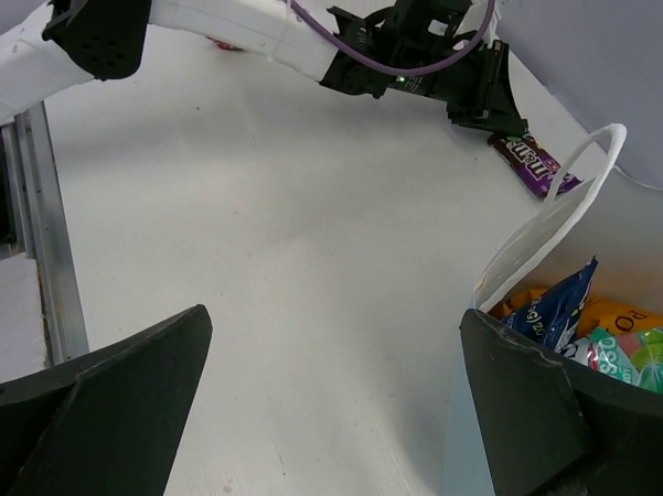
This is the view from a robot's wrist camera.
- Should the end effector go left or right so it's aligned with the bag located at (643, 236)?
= right
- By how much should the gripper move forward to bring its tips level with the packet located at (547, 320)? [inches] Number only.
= 2.7
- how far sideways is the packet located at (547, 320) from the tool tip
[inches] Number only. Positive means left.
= -5.1
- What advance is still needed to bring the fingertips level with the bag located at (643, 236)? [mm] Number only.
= 111
